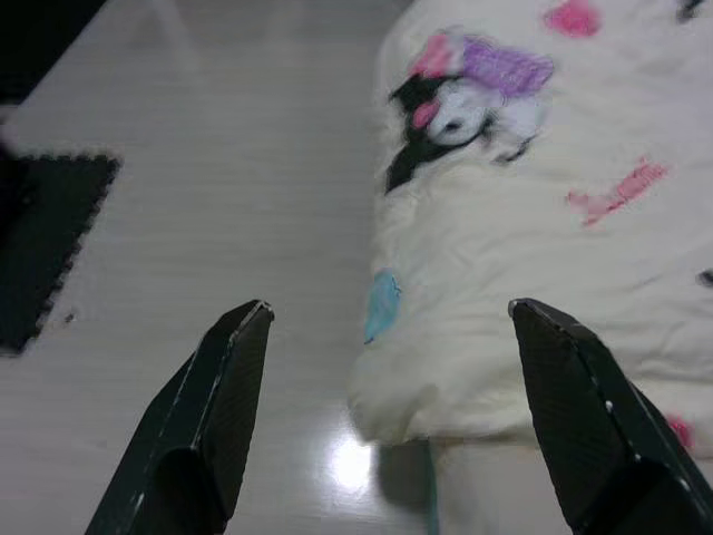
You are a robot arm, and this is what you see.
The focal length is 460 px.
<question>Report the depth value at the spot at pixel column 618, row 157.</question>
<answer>482 mm</answer>
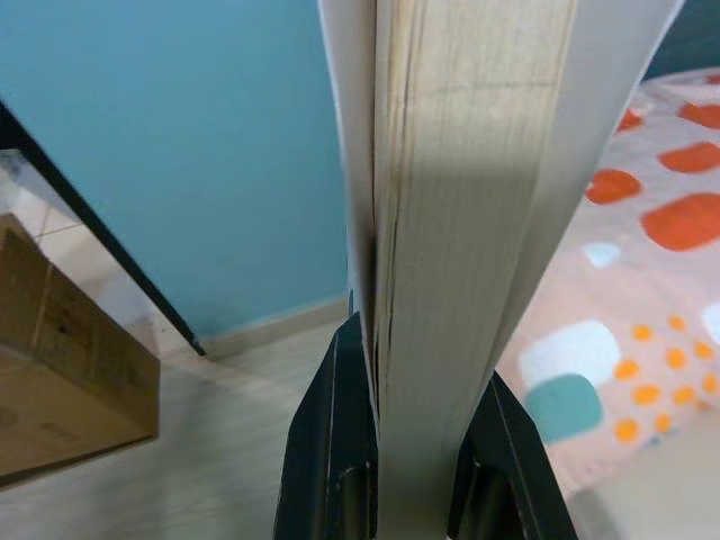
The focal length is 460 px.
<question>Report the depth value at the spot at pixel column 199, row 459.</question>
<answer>834 mm</answer>
